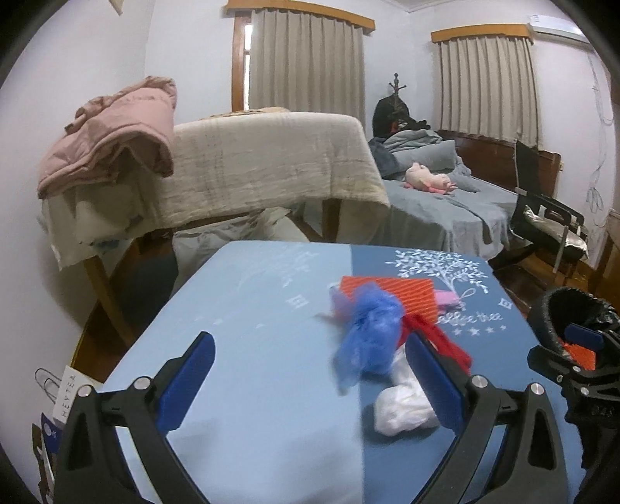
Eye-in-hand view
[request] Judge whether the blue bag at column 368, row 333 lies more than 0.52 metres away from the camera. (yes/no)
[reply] No
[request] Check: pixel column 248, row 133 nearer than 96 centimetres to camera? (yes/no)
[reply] Yes
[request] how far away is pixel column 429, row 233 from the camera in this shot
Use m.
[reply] 0.856 metres
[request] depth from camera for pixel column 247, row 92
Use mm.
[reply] 1964 millimetres
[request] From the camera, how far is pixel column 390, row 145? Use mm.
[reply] 1678 millimetres
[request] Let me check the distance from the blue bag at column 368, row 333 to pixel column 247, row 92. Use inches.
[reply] 105.2 inches
